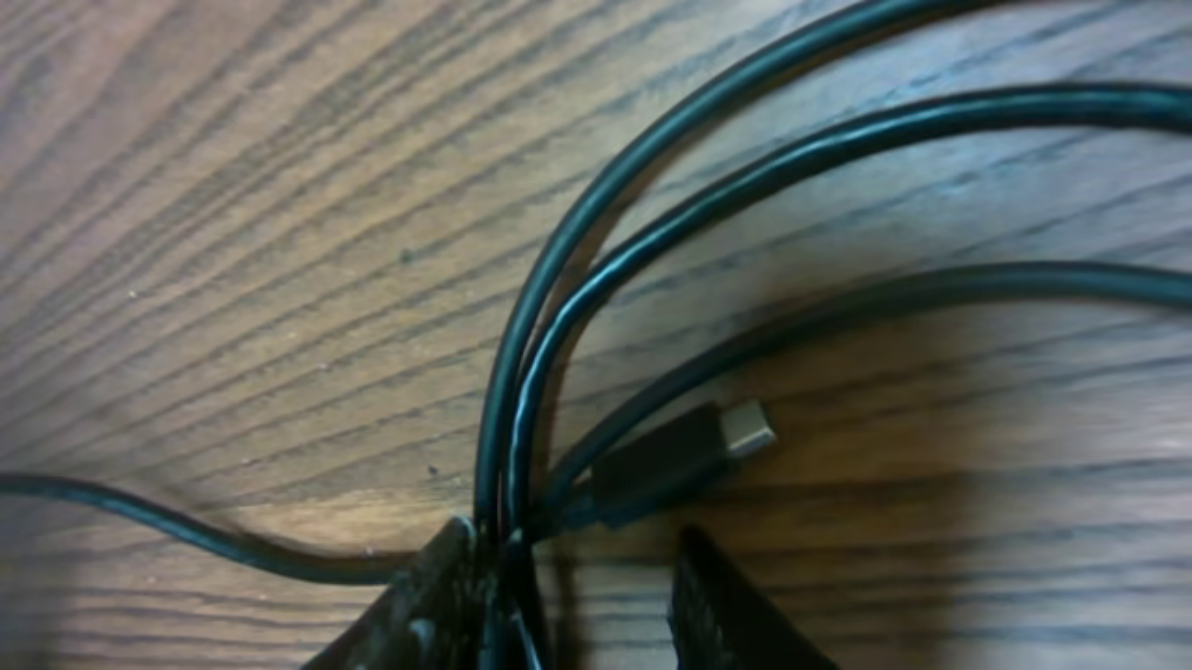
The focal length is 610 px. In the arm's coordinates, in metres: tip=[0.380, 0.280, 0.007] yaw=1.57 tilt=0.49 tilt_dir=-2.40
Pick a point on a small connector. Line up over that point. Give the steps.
Small connector: at (684, 455)
Going straight down, the gripper lands at: (606, 534)
Offset right in the image ≈ 0.014 m
Offset up in the image ≈ 0.017 m
Image right, in the arm's axes = (cos(yaw), sin(yaw)) = (cos(1.57), sin(1.57)) = (0.001, 1.000)
Image up, in the arm's axes = (-sin(yaw), cos(yaw)) = (-1.000, 0.001)
Move = offset right * image right + offset up * image up = 0.014 * (0.001, 1.000) + 0.017 * (-1.000, 0.001) = (-0.017, 0.014) m
Target = tip + move = (0.380, 0.280) + (-0.017, 0.014) = (0.363, 0.294) m
Length of the move = sqrt((-0.017)^2 + 0.014^2) = 0.022 m
Lined up before moving (within 0.02 m)? 0.022 >= 0.02, so no
